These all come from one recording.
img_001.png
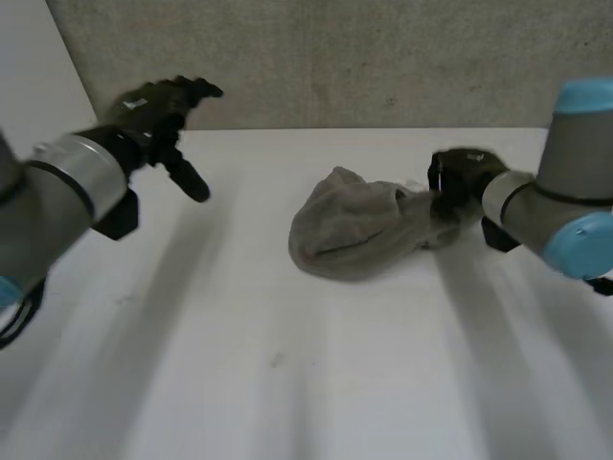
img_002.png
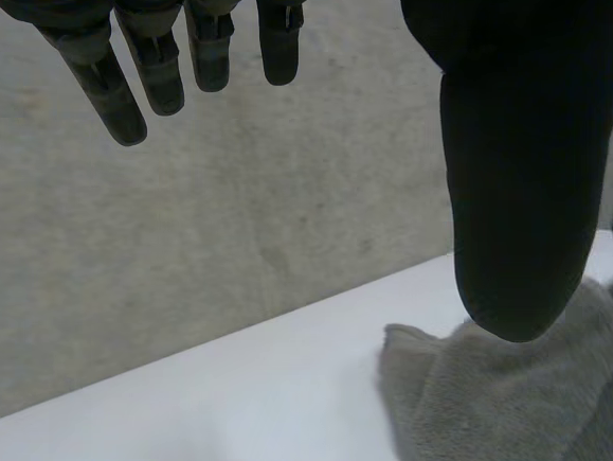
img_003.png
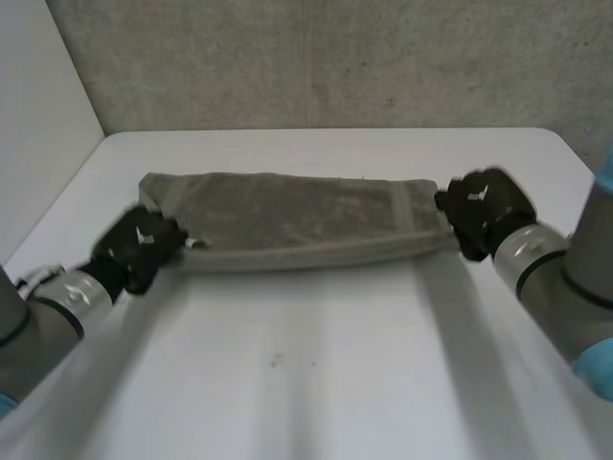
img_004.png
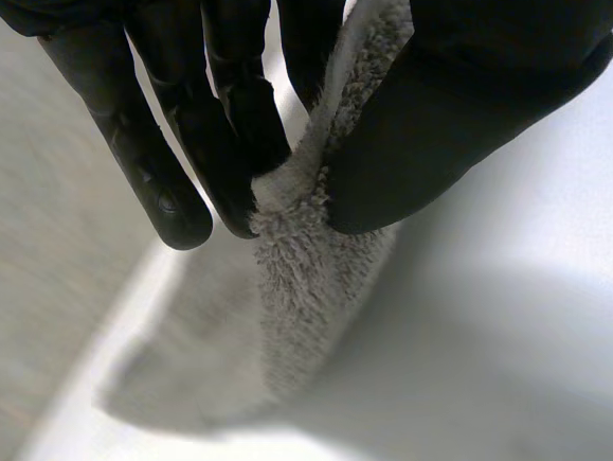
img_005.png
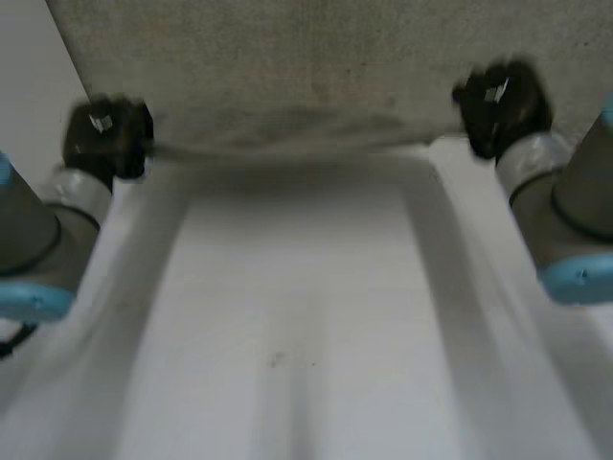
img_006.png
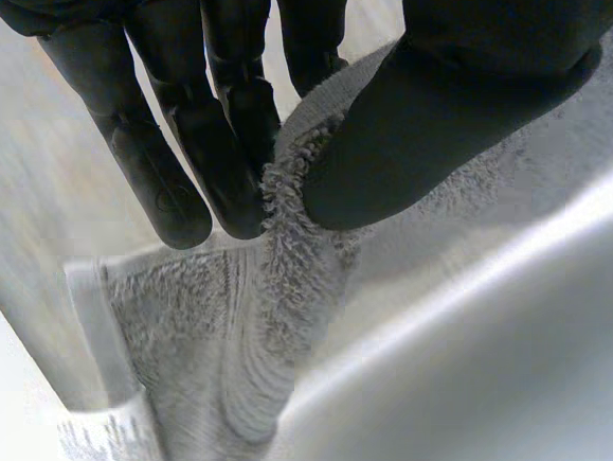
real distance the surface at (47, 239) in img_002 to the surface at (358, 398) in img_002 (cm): 47.2
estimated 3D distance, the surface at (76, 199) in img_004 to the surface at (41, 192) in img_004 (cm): 4.3
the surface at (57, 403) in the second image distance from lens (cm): 58.2
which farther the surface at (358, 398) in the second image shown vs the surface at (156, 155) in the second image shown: surface at (156, 155) in the second image shown
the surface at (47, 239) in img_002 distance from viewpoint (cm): 56.9
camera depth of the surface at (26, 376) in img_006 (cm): 53.5
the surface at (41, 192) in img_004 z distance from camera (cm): 56.4
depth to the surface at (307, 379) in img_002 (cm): 54.5
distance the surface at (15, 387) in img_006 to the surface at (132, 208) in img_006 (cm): 27.6
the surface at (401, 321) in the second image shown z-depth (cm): 64.1
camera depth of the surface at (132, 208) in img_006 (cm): 57.3
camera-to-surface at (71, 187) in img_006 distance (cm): 56.1
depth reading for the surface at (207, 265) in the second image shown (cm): 66.9
